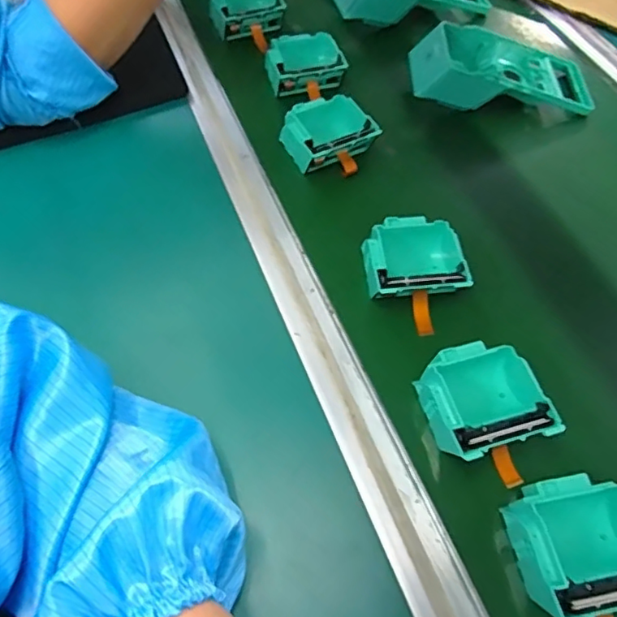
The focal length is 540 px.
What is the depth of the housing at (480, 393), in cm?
39.1
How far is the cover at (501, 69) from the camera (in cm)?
57.9
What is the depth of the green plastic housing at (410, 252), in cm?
44.6
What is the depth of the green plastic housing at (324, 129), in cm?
53.1
